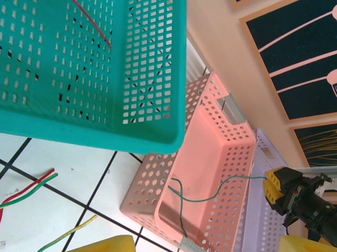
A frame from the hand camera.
> If the end effector wanted to touch the teal basket near [76, 64], how should it shift along each of its own axes? Measure in cm.
left by 16.6 cm, up by 3.3 cm and forward by 27.2 cm
